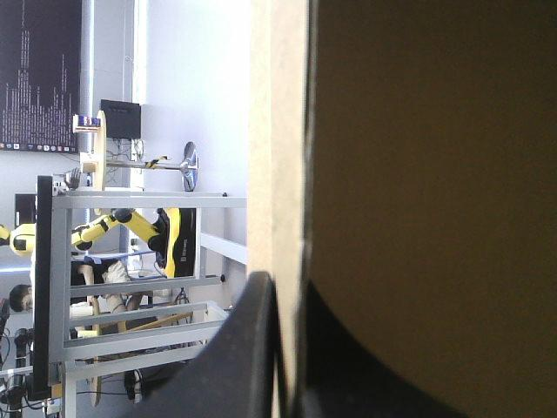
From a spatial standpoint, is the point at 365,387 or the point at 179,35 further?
the point at 179,35

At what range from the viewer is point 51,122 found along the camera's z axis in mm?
4970

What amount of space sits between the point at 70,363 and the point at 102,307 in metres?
1.53

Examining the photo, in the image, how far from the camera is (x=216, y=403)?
0.06m

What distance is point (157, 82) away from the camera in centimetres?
504.7

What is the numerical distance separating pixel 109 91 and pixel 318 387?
5.63 metres

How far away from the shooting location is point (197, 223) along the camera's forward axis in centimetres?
357.9

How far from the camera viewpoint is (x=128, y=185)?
5209mm

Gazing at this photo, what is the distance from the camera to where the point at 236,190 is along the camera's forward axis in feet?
10.64

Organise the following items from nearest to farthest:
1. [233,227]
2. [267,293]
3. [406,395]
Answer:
[406,395]
[267,293]
[233,227]

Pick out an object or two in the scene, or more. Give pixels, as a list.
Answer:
- board (435, 174)

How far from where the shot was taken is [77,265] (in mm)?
4194

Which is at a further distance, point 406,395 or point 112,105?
point 112,105

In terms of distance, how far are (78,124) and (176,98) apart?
982 millimetres

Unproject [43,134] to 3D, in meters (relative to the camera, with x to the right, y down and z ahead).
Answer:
(-2.633, -0.603, 4.932)

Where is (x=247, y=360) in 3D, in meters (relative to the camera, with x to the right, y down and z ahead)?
(-0.005, 0.030, 0.074)

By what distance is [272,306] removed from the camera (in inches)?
3.86

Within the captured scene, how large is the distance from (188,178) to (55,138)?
1988 mm
